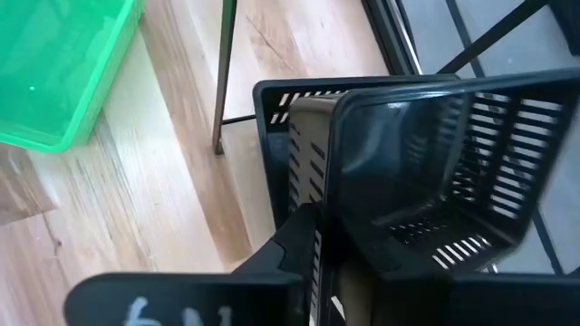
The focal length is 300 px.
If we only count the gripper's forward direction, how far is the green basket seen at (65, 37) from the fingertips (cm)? 14.4
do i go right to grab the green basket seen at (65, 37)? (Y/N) N.
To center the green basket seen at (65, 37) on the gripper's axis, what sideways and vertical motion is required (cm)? left 18.2 / up 6.8
